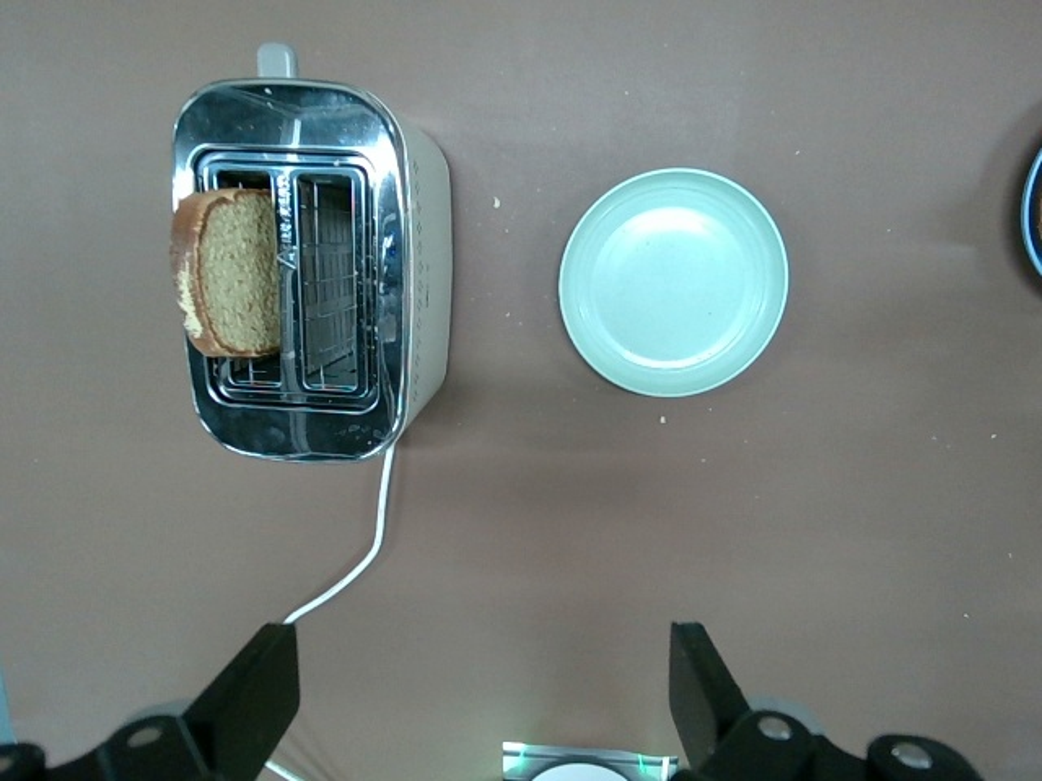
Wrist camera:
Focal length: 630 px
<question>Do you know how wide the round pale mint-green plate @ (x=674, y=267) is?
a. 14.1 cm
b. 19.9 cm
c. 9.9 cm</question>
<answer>b</answer>
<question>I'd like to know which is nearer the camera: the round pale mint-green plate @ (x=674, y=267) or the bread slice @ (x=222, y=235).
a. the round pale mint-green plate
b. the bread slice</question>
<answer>b</answer>
